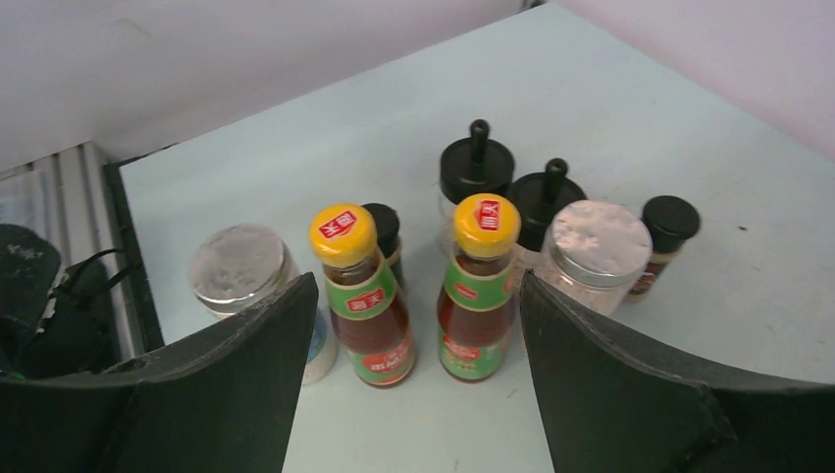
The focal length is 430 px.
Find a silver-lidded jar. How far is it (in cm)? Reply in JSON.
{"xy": [599, 243], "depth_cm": 24.5}
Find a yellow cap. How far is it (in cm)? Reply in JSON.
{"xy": [343, 231], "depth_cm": 20.8}
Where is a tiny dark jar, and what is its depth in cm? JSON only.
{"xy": [671, 219], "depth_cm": 30.9}
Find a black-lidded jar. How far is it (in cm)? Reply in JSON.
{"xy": [477, 160], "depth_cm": 33.5}
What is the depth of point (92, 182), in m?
0.51
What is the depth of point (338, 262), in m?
0.21
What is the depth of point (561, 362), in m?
0.11
